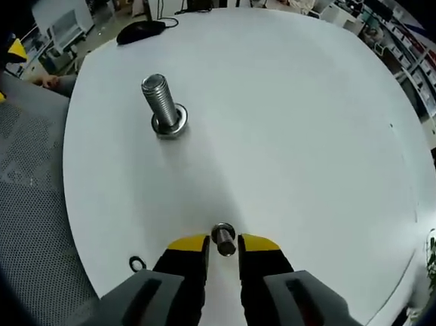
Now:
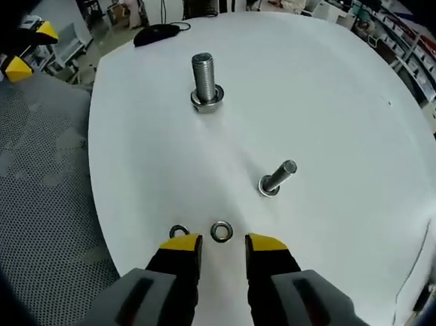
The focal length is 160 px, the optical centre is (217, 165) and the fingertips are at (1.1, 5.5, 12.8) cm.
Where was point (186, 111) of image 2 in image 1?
[151, 134]
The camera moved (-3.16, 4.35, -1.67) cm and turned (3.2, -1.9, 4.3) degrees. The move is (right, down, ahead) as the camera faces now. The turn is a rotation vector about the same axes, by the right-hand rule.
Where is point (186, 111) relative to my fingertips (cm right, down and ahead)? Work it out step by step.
Match in image 1: (151, 134)
Lens distortion: small
Without the rotation = (151, 134) rotated by (-3.2, 1.9, -4.3) degrees = (156, 148)
Disparity in y = 148 - 111 = 37 px
Pixels from centre = 148 - 165 = -17 px
Depth = (focal length * move down - pixels from centre * move ahead) / disparity = (160 * 4.35 - (-17) * (-1.67)) / 37 = (696 - 28.39) / 37 = 667.61 / 37 = 18.0 cm
Right of the camera: about -3.7 cm
Down from the camera: about -6.4 cm
From the fingertips = (right, down, depth) - fingertips = (-3.7, -6.4, 18.0) - (1.1, 5.5, 12.8) = (-4.8, -11.9, 5.2) cm
Would closing now pinch that exact spot? no
